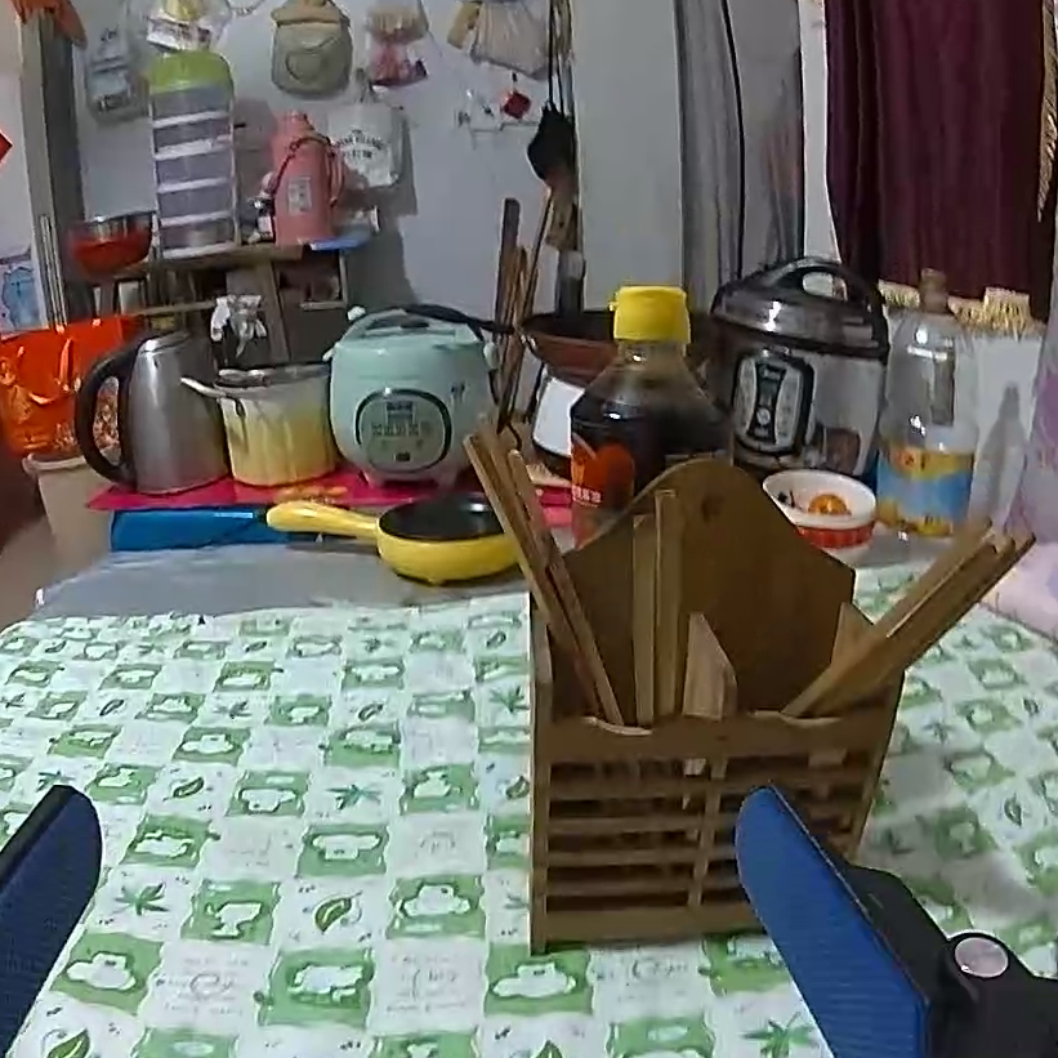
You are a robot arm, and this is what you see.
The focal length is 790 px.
Let me know the depth of the kettle at <170, 433>. Answer in a sentence.
The kettle at <170, 433> sits 1038 mm from the camera.
I want to know how far the brown wooden utensil holder at <635, 811> is from the kettle at <170, 433>. Answer in a sentence.
The vector from the brown wooden utensil holder at <635, 811> to the kettle at <170, 433> has a length of 907 mm.
Width across the rice cooker at <414, 398>, please. Answer in a sentence.
The breadth of the rice cooker at <414, 398> is about 202 mm.
